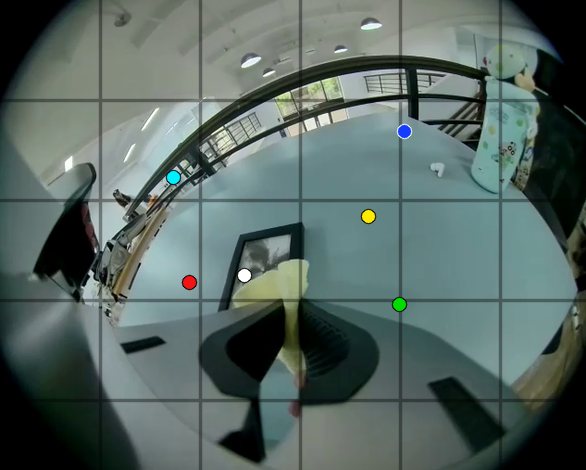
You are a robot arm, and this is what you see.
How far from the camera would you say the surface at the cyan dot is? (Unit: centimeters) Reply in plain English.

I'd say 410.8 centimeters.

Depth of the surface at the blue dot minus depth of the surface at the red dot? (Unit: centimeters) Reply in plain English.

Around 3.6 centimeters, I think.

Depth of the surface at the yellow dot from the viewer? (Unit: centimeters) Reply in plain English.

18.6 centimeters.

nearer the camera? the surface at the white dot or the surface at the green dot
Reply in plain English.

The surface at the green dot is in front.

